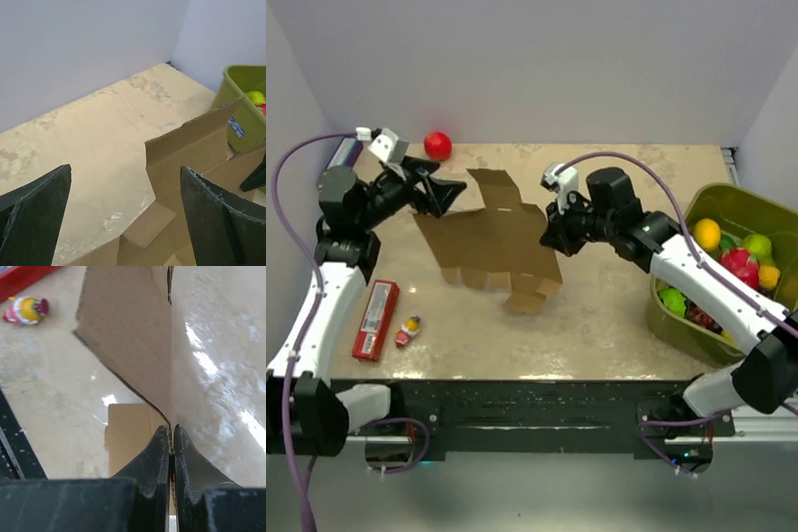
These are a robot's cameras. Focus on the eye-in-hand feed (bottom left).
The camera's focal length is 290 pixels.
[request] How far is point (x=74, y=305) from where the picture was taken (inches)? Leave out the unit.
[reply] 17.6
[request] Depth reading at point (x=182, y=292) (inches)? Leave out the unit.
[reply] 15.5
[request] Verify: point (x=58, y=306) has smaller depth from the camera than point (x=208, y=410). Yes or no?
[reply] No
